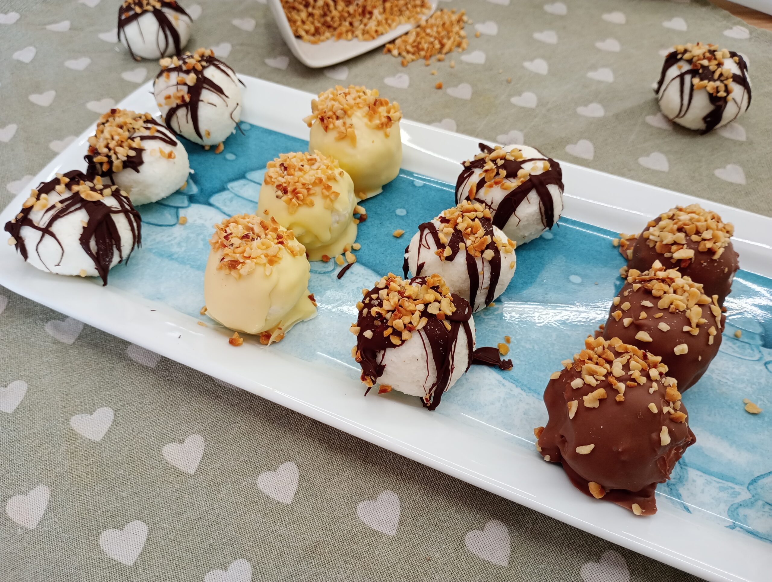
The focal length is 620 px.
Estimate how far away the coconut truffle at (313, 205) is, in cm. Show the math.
Edge pixels: (315, 151), (315, 260)
Actual size: about 3.8 cm
Size in pixels = 260 - 151 = 109 px
Depth = focal length * actual size / size in pixels = 620 * 3.8 / 109 = 21.6 cm
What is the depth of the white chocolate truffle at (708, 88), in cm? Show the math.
Edge pixels: (655, 89), (751, 89)
Actual size: about 4.3 cm
Size in pixels = 751 - 655 = 96 px
Depth = focal length * actual size / size in pixels = 620 * 4.3 / 96 = 27.8 cm
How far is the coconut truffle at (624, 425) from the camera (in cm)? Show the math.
Edge pixels: (550, 377), (683, 453)
Actual size: about 4.2 cm
Size in pixels = sqrt((683 - 550)^2 + (453 - 377)^2) = 153 px
Depth = focal length * actual size / size in pixels = 620 * 4.2 / 153 = 17.0 cm
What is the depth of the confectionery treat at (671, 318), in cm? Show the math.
Edge pixels: (621, 290), (715, 355)
Actual size: about 3.6 cm
Size in pixels = sqrt((715 - 621)^2 + (355 - 290)^2) = 114 px
Depth = focal length * actual size / size in pixels = 620 * 3.6 / 114 = 19.6 cm
